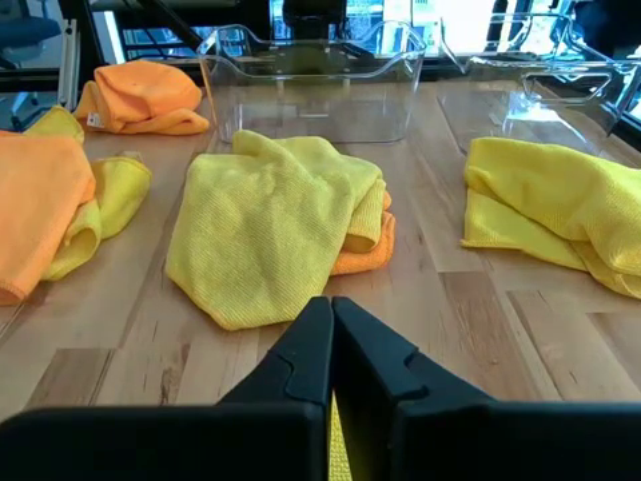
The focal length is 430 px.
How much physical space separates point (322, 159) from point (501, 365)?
0.23 m

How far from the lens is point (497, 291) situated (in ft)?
1.07

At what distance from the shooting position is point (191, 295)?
0.991 feet

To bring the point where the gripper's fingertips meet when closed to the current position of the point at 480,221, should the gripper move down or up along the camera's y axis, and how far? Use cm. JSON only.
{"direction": "up", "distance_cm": 3.6}

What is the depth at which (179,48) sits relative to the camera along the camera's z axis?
0.85 m

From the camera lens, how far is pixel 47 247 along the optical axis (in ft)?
1.04

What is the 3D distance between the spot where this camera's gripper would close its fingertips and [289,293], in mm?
183

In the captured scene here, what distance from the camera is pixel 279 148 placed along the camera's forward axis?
15.00 inches

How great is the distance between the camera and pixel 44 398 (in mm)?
246

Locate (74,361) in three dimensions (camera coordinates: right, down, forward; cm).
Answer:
(-15.9, 7.8, 26.8)

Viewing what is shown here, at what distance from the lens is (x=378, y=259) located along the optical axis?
0.33m

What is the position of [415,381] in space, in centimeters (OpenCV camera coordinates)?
(1.4, 2.1, 6.6)

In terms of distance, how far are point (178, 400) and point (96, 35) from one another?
677 millimetres

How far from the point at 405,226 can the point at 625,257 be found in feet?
0.52

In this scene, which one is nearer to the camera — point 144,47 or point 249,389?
point 249,389

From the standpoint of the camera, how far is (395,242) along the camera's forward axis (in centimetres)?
37.2

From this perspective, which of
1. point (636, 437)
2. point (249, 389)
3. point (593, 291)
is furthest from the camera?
point (593, 291)

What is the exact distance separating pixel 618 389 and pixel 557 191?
6.61 inches

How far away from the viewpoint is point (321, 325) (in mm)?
87

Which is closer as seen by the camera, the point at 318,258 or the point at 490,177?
the point at 318,258

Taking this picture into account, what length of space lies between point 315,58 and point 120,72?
25.6cm

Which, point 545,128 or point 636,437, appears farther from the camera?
point 545,128

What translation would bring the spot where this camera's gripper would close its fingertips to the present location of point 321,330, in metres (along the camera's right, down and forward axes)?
(-0.004, -0.001, -0.025)

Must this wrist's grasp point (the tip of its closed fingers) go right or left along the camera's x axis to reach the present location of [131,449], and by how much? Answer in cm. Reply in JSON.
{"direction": "left", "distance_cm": 2.0}

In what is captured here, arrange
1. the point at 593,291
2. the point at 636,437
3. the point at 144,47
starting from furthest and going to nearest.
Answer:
the point at 144,47 → the point at 593,291 → the point at 636,437

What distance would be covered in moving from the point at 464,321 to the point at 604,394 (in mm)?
86

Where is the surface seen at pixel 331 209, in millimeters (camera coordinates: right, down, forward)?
(8, -23, 326)
